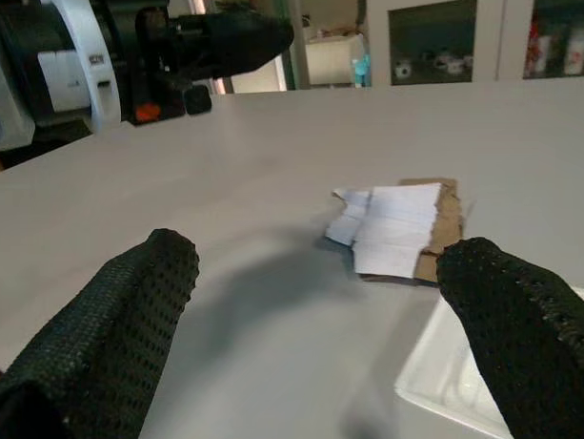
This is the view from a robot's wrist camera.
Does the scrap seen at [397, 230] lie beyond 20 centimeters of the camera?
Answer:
Yep
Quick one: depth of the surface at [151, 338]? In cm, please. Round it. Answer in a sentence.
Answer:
I'd estimate 8 centimeters.
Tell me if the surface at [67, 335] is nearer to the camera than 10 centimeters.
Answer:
Yep
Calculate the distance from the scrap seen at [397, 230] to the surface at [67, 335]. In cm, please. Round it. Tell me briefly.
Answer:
roughly 27 centimeters
